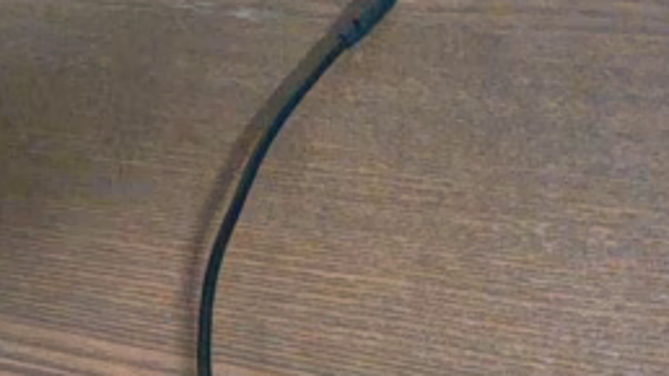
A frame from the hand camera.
If you stretched a string from the charger at pixel column 206, row 346 straight to the spot at column 496, row 338, how long would it be? A rough figure will do.
96 millimetres
Give me the depth of the charger at pixel column 206, row 346. A rough figure will do.
286 millimetres
The spot at column 317, row 286: more than 120 millimetres from the lens or not?
Yep
